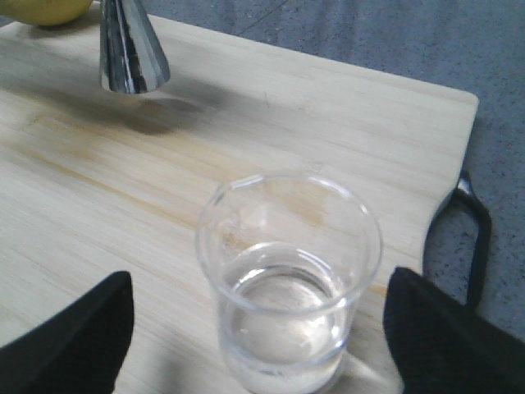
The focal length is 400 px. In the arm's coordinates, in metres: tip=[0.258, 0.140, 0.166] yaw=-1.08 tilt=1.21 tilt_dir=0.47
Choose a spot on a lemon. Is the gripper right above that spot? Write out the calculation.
Lemon: at (44, 12)
Going straight down, the gripper lands at: (264, 351)
Error right in the image: about -0.166 m
Error up in the image: about 0.264 m
Image right, in the arm's axes = (cos(yaw), sin(yaw)) = (cos(-1.08), sin(-1.08)) = (0.471, -0.882)
Image up, in the arm's axes = (-sin(yaw), cos(yaw)) = (0.882, 0.471)
Move = error right * image right + error up * image up = -0.166 * (0.471, -0.882) + 0.264 * (0.882, 0.471) = (0.155, 0.271) m
Target = tip + move = (0.258, 0.140) + (0.155, 0.271) = (0.413, 0.411) m
Distance to move = sqrt(0.155^2 + 0.271^2) = 0.312 m
Lined up (within 0.02 m)? 0.312 >= 0.02, so no
